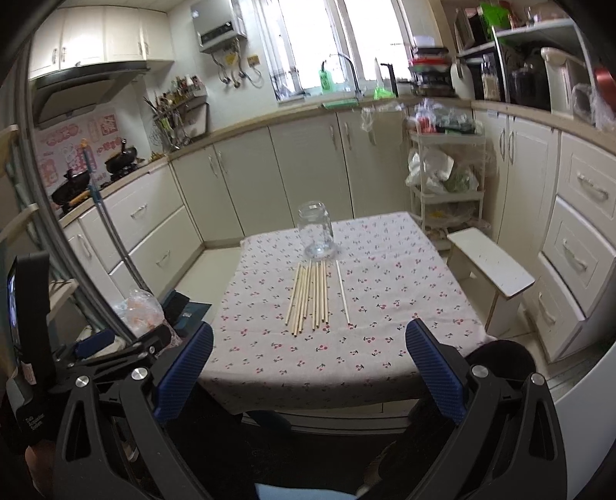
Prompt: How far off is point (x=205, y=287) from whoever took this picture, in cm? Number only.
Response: 133.5

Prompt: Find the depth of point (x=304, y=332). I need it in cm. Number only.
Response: 40.9

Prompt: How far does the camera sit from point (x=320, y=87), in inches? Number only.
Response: 56.8

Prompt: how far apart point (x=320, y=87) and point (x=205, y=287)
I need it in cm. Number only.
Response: 163.1

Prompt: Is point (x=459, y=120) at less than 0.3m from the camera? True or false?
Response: false

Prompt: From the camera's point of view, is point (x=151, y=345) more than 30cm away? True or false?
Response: false

